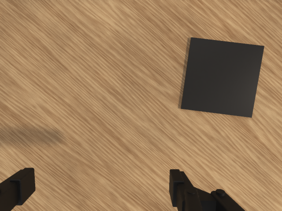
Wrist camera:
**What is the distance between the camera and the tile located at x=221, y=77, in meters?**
Close to 0.231 meters.

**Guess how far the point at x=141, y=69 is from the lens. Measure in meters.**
Maybe 0.236 meters.

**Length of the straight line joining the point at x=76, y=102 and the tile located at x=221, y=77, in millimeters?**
roughly 161 millimeters

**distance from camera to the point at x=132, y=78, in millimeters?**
Depth: 237 millimeters.

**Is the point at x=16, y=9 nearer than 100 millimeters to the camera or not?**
No.

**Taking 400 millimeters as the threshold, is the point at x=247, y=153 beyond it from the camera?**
No.

